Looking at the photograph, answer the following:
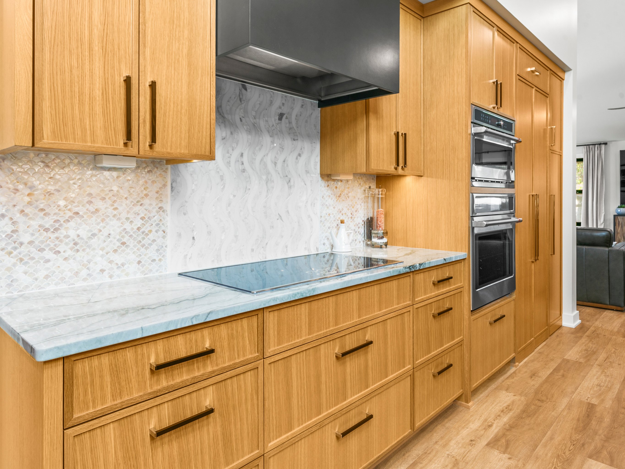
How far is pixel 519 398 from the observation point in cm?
263

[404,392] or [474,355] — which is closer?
[404,392]

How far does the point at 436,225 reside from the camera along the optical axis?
2570 mm

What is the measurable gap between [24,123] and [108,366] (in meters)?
0.68

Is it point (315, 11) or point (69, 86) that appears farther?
point (315, 11)

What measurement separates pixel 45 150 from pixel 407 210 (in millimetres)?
2021

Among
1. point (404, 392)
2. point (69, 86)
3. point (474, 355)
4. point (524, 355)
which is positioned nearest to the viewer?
point (69, 86)

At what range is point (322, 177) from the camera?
2450 millimetres

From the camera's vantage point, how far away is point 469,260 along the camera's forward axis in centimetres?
245

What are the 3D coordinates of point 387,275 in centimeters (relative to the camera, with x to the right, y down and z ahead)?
(33, 18, 183)

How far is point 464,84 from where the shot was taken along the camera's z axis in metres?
2.41

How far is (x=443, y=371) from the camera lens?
2.27 meters

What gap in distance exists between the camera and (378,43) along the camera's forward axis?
6.38 feet

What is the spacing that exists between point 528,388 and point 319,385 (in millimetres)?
1898

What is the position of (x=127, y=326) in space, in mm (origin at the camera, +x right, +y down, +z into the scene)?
(-458, 227, 1054)

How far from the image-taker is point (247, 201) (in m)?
2.07

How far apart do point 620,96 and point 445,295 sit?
241 inches

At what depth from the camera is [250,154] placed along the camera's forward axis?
82.0 inches

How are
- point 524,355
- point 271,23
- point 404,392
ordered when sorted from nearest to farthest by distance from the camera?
1. point 271,23
2. point 404,392
3. point 524,355

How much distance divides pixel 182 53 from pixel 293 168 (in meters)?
0.97

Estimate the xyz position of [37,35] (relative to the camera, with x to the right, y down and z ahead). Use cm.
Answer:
(-74, -53, 115)

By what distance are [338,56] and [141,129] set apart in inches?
34.3

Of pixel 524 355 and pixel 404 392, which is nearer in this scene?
pixel 404 392
